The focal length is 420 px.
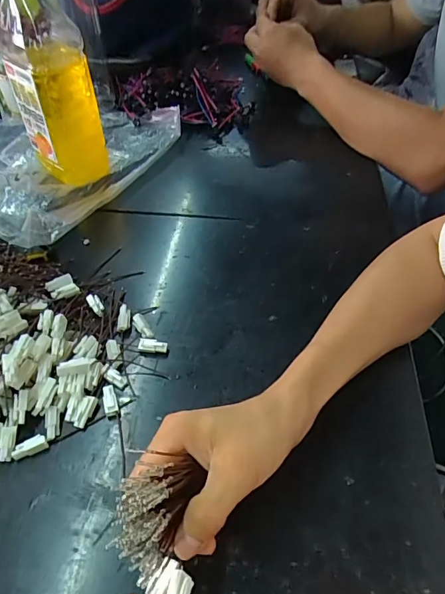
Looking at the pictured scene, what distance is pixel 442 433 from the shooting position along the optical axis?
3.808 ft

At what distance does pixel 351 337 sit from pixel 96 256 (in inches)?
14.44

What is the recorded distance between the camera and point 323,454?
0.307 metres

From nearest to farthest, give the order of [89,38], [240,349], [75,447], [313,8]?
[75,447] < [240,349] < [89,38] < [313,8]

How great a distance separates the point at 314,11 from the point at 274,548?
82.0 centimetres

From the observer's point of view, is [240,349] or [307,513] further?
[240,349]

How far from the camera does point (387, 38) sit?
85.4cm

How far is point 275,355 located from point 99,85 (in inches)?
22.87

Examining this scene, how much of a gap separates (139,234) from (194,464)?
0.348 m

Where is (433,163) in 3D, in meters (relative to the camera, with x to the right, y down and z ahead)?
(0.256, -0.161, 0.529)

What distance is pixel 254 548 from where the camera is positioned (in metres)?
0.266

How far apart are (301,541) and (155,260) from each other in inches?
15.04

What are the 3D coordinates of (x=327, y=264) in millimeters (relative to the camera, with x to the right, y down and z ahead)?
(110, -34, 450)

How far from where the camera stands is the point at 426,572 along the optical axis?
10.24 inches

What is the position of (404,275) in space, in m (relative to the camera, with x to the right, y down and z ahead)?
(0.144, -0.016, 0.341)

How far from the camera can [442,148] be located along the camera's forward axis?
0.522 metres

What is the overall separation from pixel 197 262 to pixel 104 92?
430 millimetres

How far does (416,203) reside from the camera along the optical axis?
2.485 feet

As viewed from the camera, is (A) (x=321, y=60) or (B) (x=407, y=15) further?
(B) (x=407, y=15)

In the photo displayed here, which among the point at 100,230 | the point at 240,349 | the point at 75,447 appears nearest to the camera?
the point at 75,447

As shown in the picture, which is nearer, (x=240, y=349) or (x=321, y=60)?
(x=240, y=349)

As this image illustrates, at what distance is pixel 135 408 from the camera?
0.328 metres

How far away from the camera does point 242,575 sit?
0.256 meters
